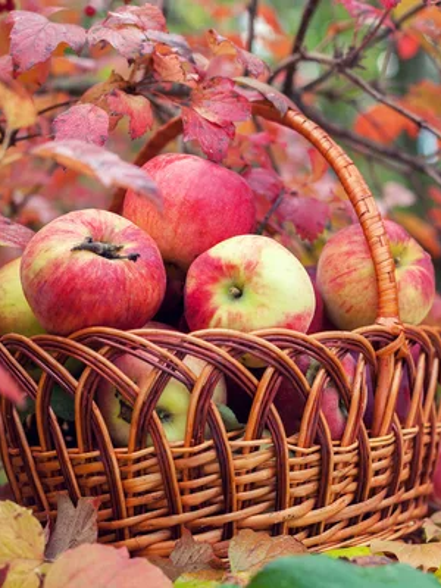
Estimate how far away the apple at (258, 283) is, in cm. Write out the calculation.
Edges: (184, 291), (315, 291)
Real size: about 7.4 cm
Size in the image = 315 - 184 = 131 px
Focal length: about 2350 px
Depth = focal length * real size / size in the image = 2350 * 7.4 / 131 = 132.7 cm
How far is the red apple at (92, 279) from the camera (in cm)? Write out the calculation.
Edges: (19, 269), (165, 270)
Real size: about 8.2 cm
Size in the image = sqrt((165 - 19)^2 + (270 - 269)^2) = 146 px
Depth = focal length * real size / size in the image = 2350 * 8.2 / 146 = 132.0 cm
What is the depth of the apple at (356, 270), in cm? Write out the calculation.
Edges: (315, 277), (434, 277)
Real size: about 7.1 cm
Size in the image = 434 - 315 = 119 px
Depth = focal length * real size / size in the image = 2350 * 7.1 / 119 = 140.2 cm
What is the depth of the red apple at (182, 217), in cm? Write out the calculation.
Edges: (121, 212), (255, 211)
Real size: about 8.0 cm
Size in the image = sqrt((255 - 121)^2 + (212 - 211)^2) = 134 px
Depth = focal length * real size / size in the image = 2350 * 8.0 / 134 = 140.3 cm
